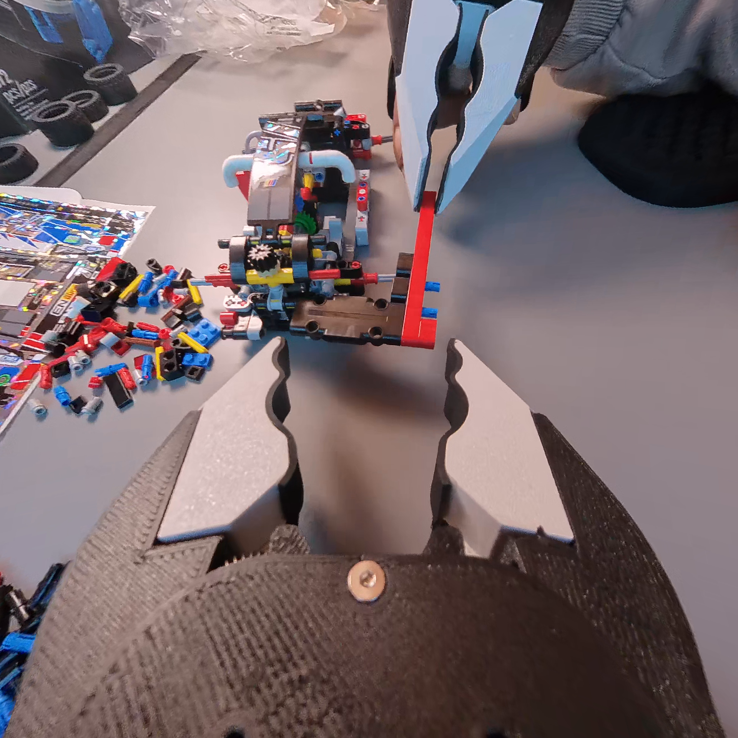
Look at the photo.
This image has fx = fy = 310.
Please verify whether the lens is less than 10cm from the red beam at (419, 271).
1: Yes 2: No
2: No
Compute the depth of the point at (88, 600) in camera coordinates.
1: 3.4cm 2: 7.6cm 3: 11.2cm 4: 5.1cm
4: 5.1cm
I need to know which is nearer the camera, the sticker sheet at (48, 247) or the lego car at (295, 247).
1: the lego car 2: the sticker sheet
1: the lego car
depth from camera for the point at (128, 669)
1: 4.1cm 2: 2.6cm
1: 4.1cm
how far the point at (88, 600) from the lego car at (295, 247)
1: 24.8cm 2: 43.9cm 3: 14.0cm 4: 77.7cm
3: 14.0cm
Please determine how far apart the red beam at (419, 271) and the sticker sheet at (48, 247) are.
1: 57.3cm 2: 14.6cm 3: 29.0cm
3: 29.0cm
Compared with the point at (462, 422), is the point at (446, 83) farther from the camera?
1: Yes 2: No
1: Yes
